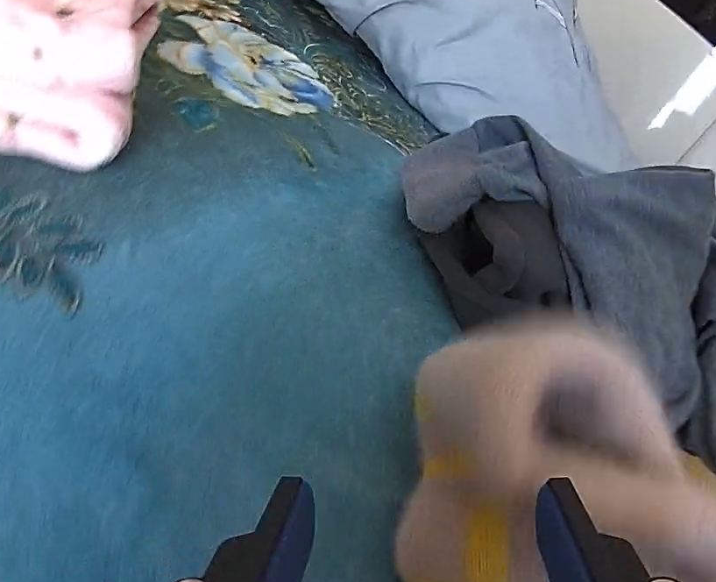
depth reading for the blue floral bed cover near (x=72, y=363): 16.7cm
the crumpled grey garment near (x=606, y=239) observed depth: 26.2cm
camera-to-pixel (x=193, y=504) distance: 15.5cm
